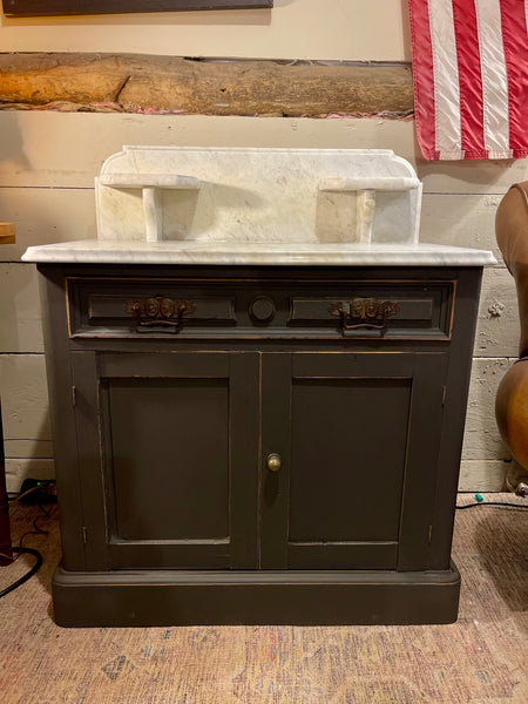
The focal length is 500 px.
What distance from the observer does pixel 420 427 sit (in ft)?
4.03

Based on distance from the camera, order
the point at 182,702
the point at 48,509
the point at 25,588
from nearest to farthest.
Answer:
the point at 182,702
the point at 25,588
the point at 48,509

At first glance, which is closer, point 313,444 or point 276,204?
point 313,444

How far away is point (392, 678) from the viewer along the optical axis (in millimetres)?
1166

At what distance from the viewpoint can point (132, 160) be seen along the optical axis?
1.52 meters

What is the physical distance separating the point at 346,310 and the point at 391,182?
1.55 ft

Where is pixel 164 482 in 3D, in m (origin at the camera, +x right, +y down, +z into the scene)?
(-0.25, 0.33, 1.25)

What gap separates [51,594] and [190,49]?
1.68m

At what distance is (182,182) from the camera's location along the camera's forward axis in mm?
1348

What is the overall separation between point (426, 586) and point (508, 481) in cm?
81

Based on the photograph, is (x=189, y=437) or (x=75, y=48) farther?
(x=75, y=48)

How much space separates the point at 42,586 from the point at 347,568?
2.86 feet

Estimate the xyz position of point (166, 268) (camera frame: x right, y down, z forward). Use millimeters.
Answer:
(-218, -187, 1117)

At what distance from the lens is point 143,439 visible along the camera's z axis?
4.02 feet

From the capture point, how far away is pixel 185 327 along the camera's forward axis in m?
1.17

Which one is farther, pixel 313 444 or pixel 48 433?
pixel 48 433

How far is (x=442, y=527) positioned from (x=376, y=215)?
91 centimetres

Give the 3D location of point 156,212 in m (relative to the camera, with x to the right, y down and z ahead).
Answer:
(-0.30, -0.39, 1.42)

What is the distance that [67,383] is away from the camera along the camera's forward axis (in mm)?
1181

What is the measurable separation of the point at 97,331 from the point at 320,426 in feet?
1.89

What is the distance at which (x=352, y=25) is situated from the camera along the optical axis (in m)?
1.56

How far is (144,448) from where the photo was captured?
1.23 meters

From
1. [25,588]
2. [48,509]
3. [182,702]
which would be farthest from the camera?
[48,509]
